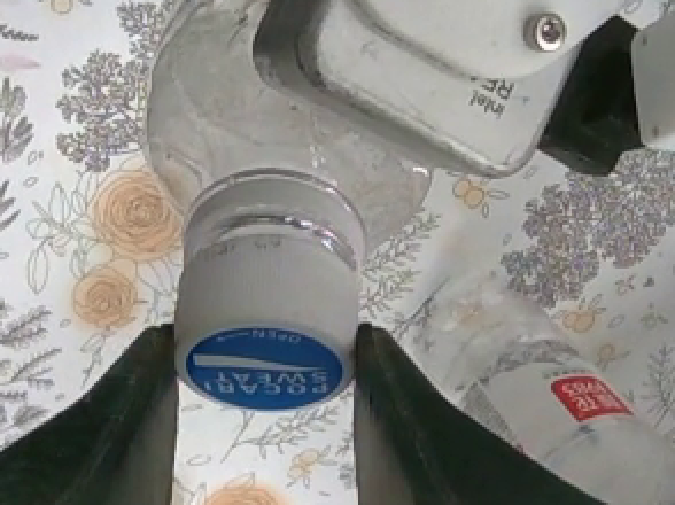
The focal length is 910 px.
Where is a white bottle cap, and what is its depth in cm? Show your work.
Location: (272, 239)
Edges: (260, 409), (275, 173)
Size in the image = √((275 - 260)² + (409 - 173)²) = 236 px
True size ≈ 3.9 cm
Depth = focal length × true size / size in the image = 910 × 3.9 / 236 = 15.0 cm
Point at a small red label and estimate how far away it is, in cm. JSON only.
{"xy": [588, 400], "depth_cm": 33.4}
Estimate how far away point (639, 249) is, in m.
0.431
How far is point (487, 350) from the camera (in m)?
0.376
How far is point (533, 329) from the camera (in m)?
0.379
